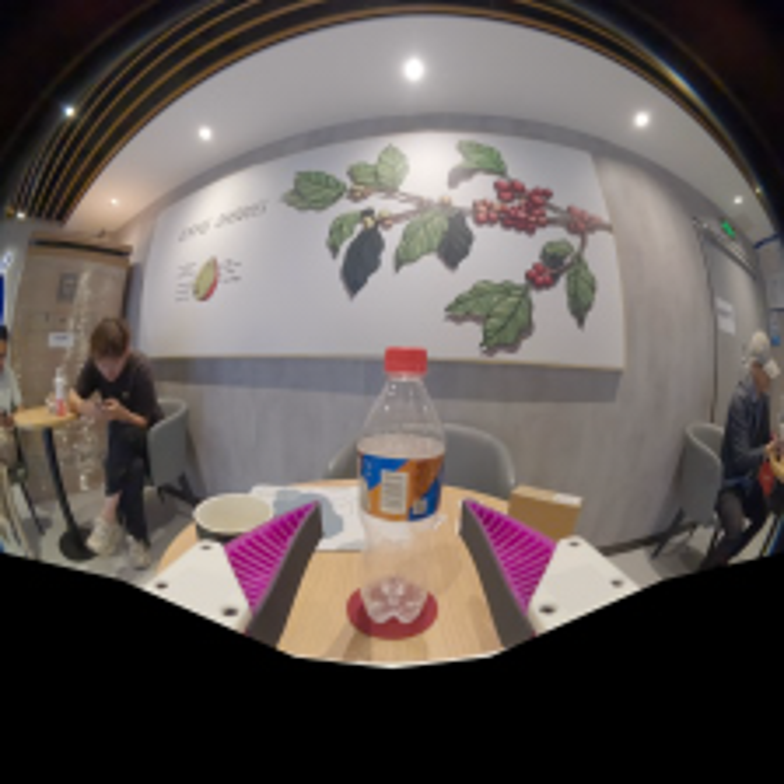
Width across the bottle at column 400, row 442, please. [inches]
2.1 inches
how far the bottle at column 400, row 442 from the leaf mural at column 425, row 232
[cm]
Looks like 126.9 centimeters.
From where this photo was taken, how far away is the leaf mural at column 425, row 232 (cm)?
It's roughly 122.1 centimeters from the lens.
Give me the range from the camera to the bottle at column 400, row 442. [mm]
Roughly 193 millimeters from the viewpoint.
